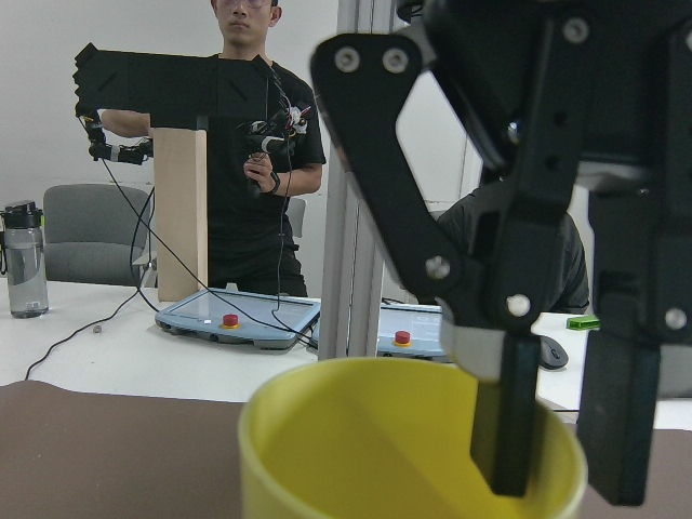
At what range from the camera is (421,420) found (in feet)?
0.498

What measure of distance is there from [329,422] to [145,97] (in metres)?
1.082

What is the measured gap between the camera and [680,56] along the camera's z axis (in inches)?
4.70

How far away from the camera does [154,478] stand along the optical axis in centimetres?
44.6

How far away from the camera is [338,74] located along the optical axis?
12.0 centimetres

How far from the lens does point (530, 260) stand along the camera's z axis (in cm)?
12.2

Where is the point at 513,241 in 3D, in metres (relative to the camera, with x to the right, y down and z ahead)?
(0.040, -0.005, 0.122)

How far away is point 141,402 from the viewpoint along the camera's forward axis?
1.842ft

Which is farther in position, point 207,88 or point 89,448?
point 207,88

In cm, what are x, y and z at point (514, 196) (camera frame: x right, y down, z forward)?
(4.0, -1.6, 12.0)

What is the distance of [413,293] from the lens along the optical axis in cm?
12.5

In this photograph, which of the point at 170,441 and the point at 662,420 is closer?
the point at 170,441

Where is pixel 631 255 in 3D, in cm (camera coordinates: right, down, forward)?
(7.9, -0.2, 13.9)

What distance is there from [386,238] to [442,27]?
53 millimetres

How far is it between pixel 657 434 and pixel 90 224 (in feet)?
6.682

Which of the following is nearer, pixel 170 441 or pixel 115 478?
pixel 115 478

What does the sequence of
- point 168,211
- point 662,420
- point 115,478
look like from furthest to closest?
point 168,211 > point 662,420 > point 115,478

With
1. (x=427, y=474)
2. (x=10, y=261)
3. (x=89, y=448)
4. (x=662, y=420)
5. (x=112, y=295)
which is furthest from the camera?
(x=112, y=295)

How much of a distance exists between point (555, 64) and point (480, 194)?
0.036 metres

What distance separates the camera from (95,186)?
2.008 metres

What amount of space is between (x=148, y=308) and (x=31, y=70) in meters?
1.726

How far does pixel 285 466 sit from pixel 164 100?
107.7 cm

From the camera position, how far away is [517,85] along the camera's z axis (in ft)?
0.403
